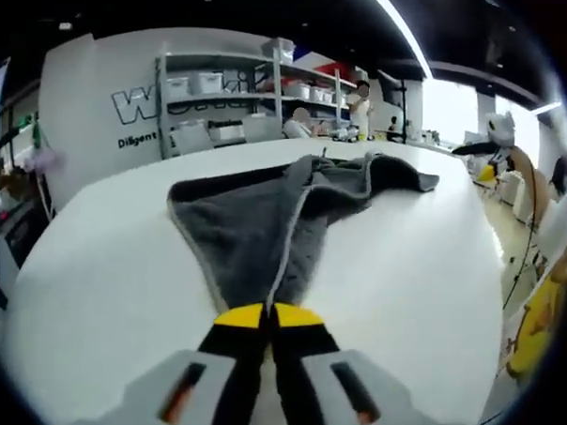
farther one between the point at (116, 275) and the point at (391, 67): the point at (391, 67)
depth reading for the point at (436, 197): 330 mm
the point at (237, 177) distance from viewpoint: 344 mm
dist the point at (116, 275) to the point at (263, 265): 167 mm
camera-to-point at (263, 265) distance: 156 mm
